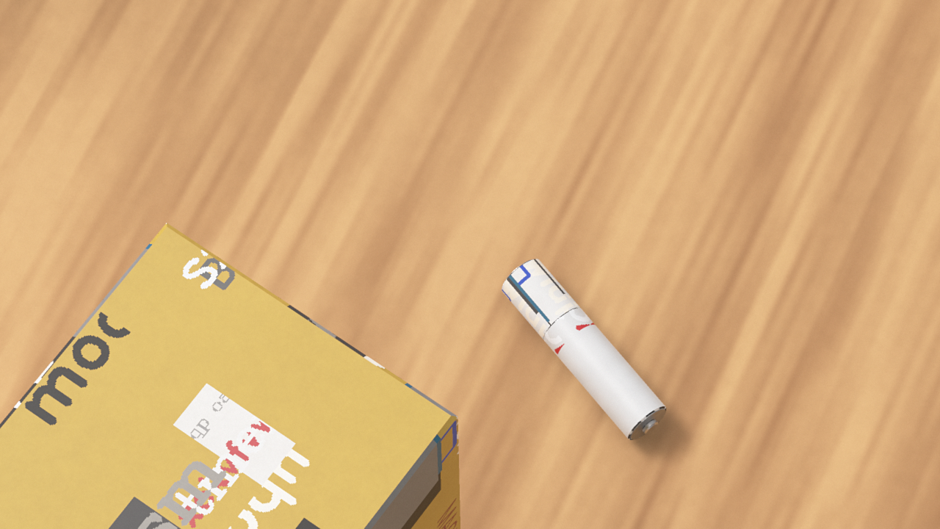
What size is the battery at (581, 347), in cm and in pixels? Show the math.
Real span ~ 4.6 cm
Opposite edges: (515, 269), (653, 430)
Apparent span = sqrt((653 - 515)**2 + (430 - 269)**2) = 212 px
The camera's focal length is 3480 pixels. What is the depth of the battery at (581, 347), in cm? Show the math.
Distance from the camera = focal length * real span / apparent span = 3480 * 4.6 / 212 = 75.5 cm
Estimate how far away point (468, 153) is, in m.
0.768
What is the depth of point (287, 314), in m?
0.573
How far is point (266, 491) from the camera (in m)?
0.560
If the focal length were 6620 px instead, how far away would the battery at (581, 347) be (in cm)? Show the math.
Distance from the camera = focal length * real span / apparent span = 6620 * 4.6 / 212 = 143.6 cm
